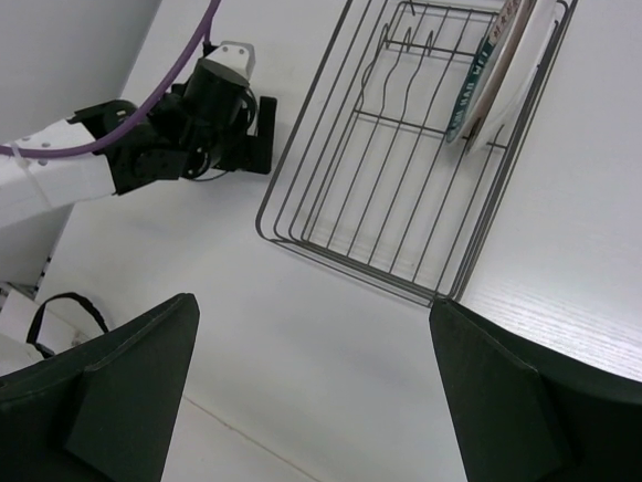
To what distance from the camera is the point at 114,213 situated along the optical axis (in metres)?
0.75

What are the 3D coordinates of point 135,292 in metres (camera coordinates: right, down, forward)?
(-0.301, 0.083, 0.701)

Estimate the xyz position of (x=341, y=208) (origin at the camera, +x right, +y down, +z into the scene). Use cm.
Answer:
(2.9, -4.5, 59.8)

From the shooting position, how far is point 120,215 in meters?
0.74

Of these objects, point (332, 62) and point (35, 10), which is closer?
point (332, 62)

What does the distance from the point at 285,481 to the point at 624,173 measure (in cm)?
54.9

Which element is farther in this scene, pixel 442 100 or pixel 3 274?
pixel 3 274

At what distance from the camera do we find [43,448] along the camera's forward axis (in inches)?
2.61

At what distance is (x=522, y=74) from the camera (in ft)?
1.28

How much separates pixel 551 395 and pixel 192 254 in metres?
0.65

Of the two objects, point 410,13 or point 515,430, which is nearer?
point 515,430

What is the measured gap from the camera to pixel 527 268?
0.50m

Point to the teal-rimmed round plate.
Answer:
[482,72]

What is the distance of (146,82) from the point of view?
790 mm

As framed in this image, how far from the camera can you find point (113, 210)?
0.75 m

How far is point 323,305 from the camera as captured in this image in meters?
0.58

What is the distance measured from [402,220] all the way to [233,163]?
233 millimetres

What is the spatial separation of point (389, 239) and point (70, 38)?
28.55 inches
